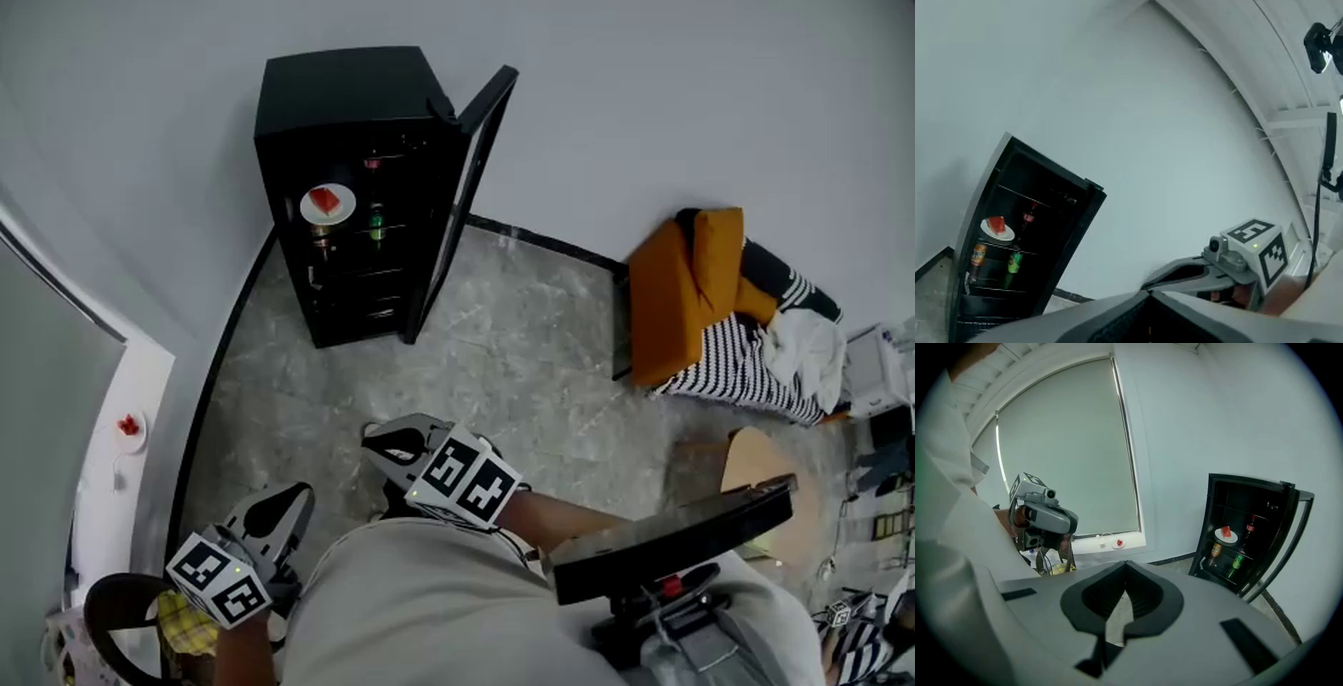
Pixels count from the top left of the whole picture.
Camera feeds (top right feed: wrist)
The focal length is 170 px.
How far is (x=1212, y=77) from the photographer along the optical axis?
158.5cm

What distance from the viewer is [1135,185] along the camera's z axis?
55.19 inches

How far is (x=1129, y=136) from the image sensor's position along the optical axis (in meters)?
1.376

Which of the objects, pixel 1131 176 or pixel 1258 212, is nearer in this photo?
pixel 1131 176

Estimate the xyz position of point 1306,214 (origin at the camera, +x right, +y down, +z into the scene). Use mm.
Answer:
(3319, 646, 2216)

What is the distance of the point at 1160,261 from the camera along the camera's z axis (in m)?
1.506

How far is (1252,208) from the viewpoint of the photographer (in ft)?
6.087

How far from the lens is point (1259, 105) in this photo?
5.348ft

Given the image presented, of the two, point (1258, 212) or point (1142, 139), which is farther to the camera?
point (1258, 212)

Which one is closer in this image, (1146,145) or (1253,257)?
(1253,257)

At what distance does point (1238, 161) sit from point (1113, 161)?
1.386m

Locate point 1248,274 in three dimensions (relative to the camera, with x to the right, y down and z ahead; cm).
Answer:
(13.2, 11.1, 14.3)

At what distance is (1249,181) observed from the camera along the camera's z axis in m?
1.801

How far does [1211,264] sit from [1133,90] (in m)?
1.417

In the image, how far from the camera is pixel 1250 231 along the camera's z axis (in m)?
0.171

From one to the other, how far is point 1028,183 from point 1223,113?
1.798 meters

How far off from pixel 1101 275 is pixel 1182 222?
0.900m
